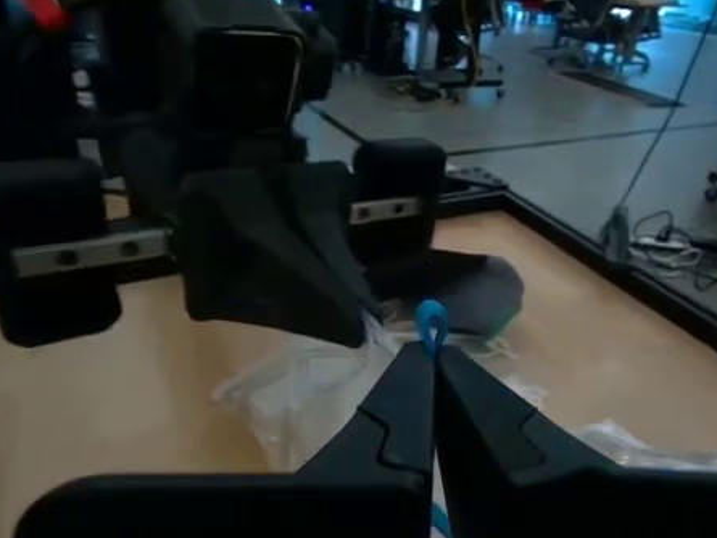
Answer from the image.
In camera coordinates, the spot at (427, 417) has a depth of 7.2 cm.
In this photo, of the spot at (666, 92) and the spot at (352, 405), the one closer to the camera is the spot at (352, 405).
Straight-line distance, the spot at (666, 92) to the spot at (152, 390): 489.3 cm.
